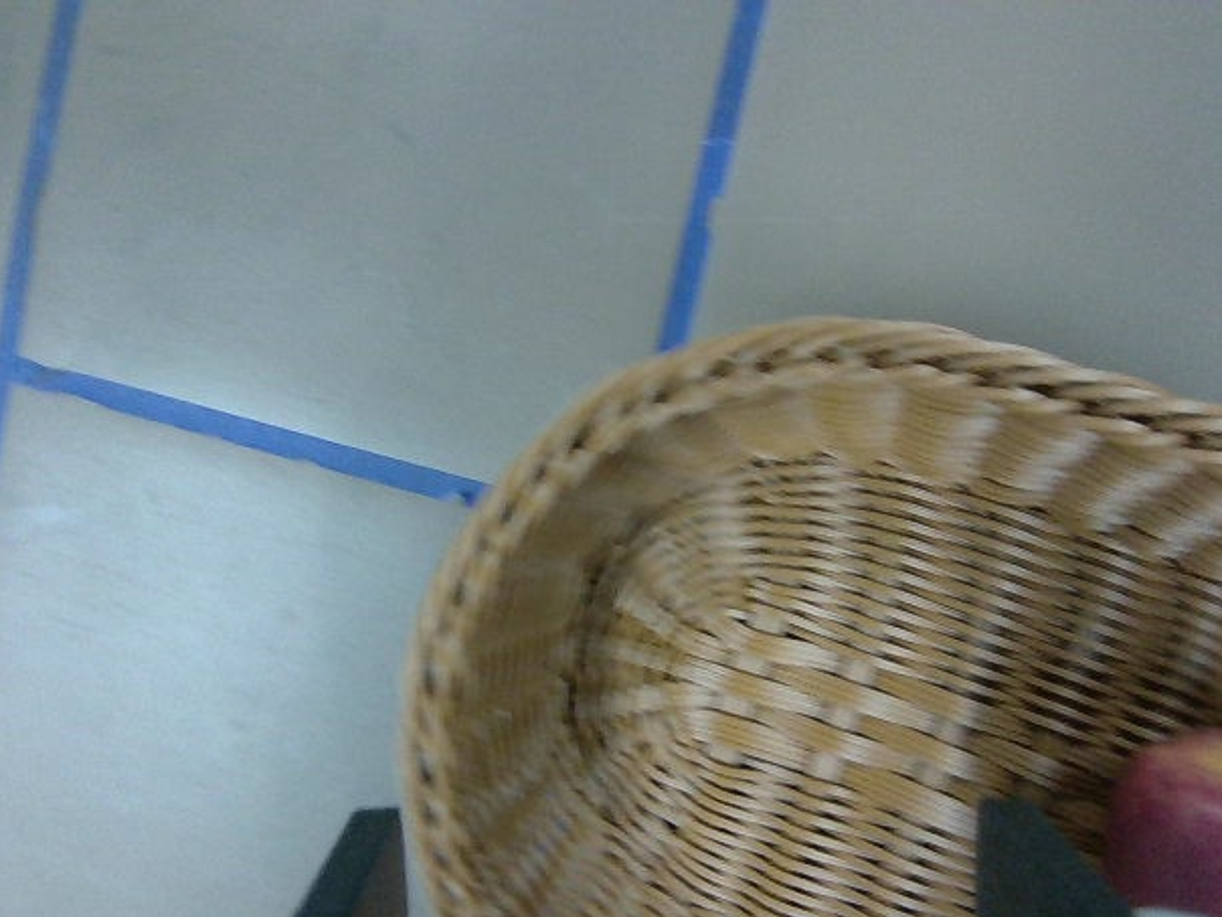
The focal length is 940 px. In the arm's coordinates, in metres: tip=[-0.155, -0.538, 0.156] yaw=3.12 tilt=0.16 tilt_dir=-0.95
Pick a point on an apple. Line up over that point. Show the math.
Apple: pixel (1184, 808)
Going straight down, the gripper lands at: (698, 668)
Error right in the picture ≈ 0.138 m
Error up in the picture ≈ -0.035 m
Picture right, in the arm's axes = (cos(yaw), sin(yaw)) = (cos(3.12), sin(3.12)) = (-1.000, 0.022)
Picture up, in the arm's axes = (-sin(yaw), cos(yaw)) = (-0.022, -1.000)
Move = error right × picture right + error up × picture up = 0.138 × (-1.000, 0.022) + (-0.035) × (-0.022, -1.000) = (-0.137, 0.038) m
New position = tip + move = (-0.155, -0.538) + (-0.137, 0.038) = (-0.292, -0.500) m
Length of the move = √((-0.137)² + 0.038²) = 0.142 m
Already lined up (within 0.02 m)? 0.142 ≥ 0.02, so no
